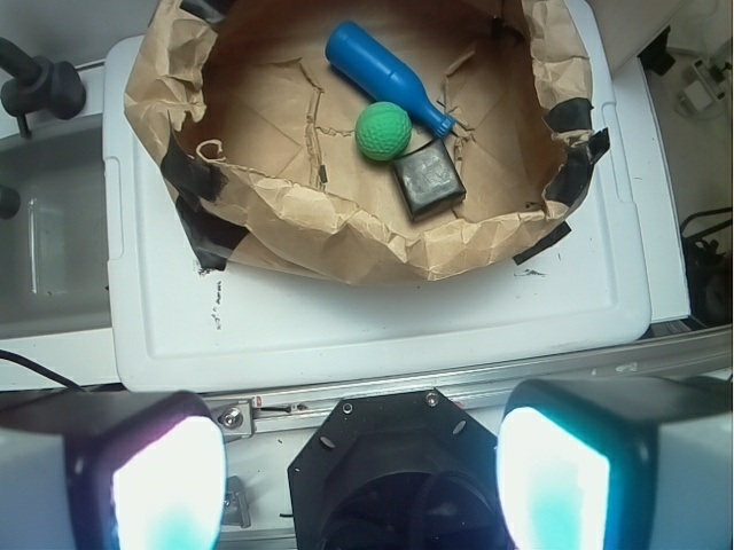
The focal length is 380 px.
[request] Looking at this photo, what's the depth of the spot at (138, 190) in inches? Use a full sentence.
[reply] The range from the camera to the spot at (138, 190) is 11.4 inches.
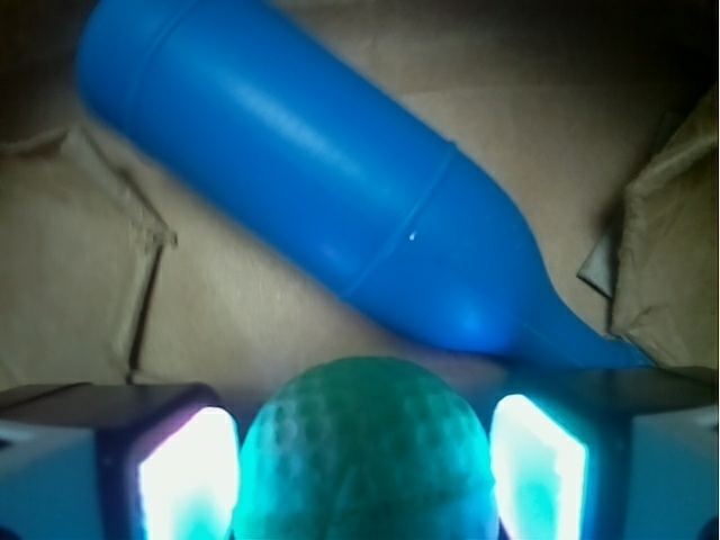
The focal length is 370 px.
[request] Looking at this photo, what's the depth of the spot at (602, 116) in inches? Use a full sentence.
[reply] The range from the camera to the spot at (602, 116) is 3.1 inches.
